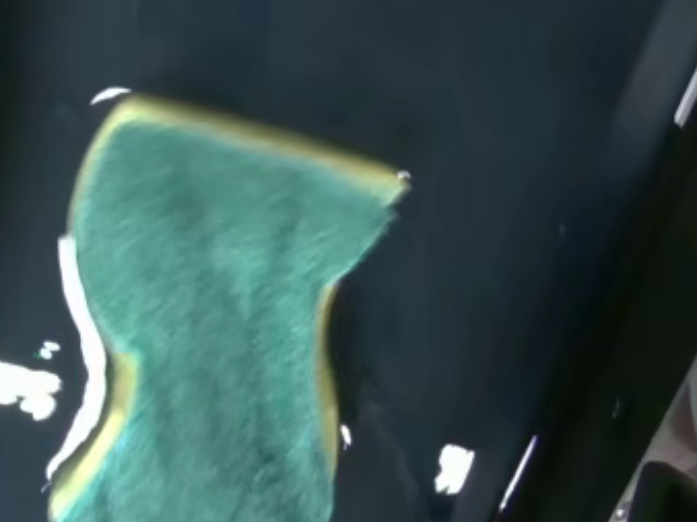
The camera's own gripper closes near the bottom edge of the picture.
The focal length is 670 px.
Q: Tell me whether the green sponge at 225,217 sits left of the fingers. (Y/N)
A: Y.
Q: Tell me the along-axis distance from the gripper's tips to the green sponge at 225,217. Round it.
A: 6 cm.
